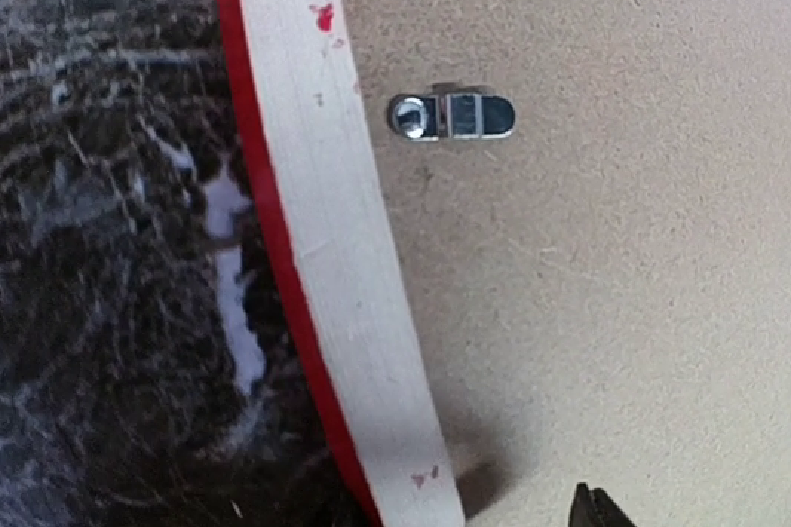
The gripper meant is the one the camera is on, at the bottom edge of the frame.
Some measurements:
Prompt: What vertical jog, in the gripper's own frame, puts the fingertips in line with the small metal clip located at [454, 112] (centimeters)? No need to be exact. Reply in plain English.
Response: The up/down offset of the small metal clip located at [454, 112] from the tool axis, in the end effector's frame, is 7 cm up.

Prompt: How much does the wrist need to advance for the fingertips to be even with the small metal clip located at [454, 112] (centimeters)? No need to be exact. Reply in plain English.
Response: Along the tool axis, the small metal clip located at [454, 112] sits beyond the tool tip by 4 cm.

